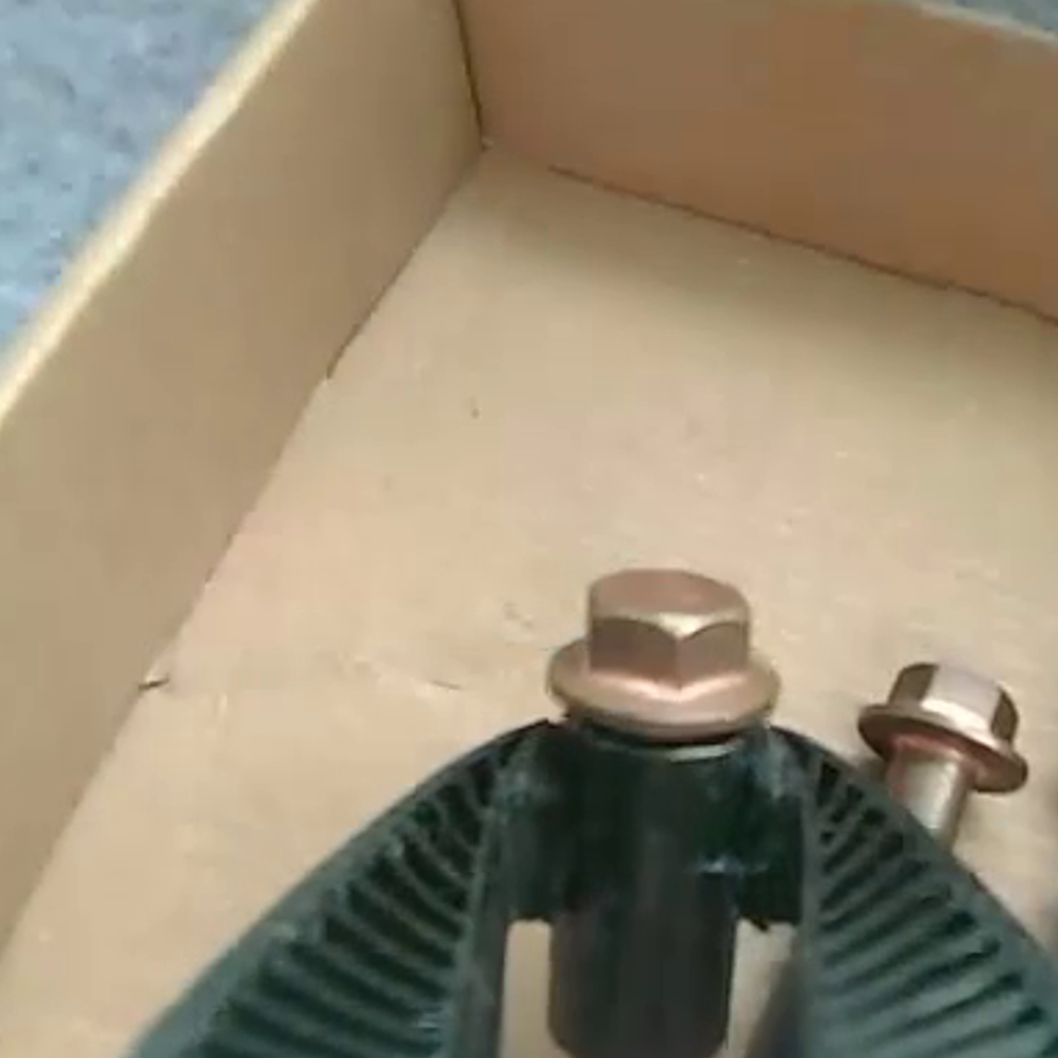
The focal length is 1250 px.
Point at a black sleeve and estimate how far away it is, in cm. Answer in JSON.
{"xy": [641, 918], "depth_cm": 10.9}
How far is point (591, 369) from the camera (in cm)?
18.6
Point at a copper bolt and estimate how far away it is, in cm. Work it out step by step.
Location: (668, 652)
Edges: (585, 630), (779, 687)
Apparent size = √((779 - 585)² + (687 - 630)²) = 202 px
True size ≈ 1.8 cm
Depth = focal length × true size / apparent size = 1250 × 1.8 / 202 = 11.1 cm
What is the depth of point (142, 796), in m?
0.153
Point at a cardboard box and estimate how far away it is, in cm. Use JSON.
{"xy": [131, 549], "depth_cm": 14.7}
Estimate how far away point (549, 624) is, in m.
0.167
